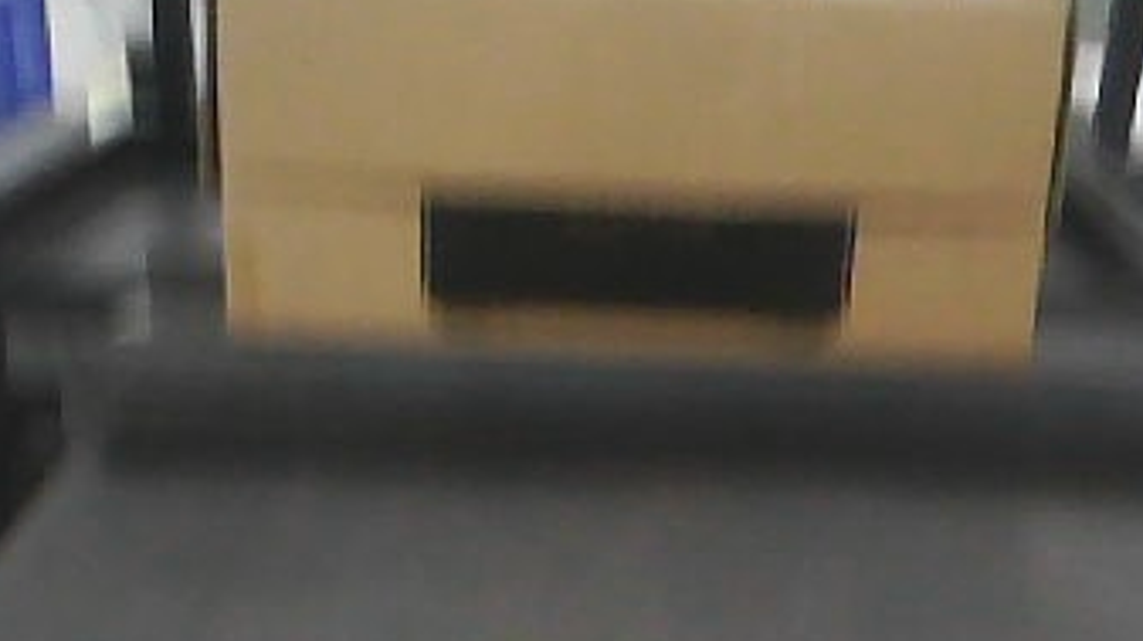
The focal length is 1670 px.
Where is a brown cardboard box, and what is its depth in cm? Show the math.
Location: (384, 93)
Edges: (225, 139), (1049, 171)
Apparent span = √((1049 − 225)² + (171 − 139)²) = 825 px
Actual span ≈ 46.0 cm
Depth = focal length × actual span ÷ apparent span = 1670 × 46.0 ÷ 825 = 93.1 cm
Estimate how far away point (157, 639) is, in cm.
80.7
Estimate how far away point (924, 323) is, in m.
0.984
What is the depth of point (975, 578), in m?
0.877
